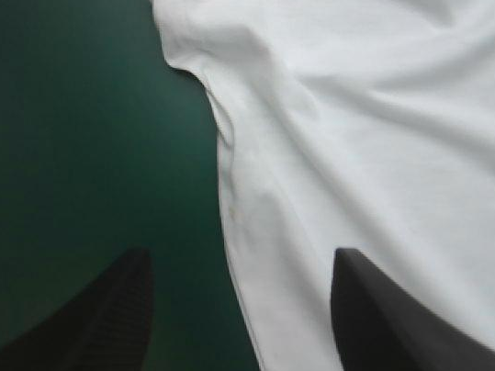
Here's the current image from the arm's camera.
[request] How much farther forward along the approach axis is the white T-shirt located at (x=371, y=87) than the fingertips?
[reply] Roughly 11.2 cm ahead of the tips.
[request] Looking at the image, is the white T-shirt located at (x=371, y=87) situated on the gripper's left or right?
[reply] That's right.
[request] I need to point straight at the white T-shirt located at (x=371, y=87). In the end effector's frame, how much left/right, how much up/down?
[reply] It's 6.1 cm to the right and 2.8 cm up.
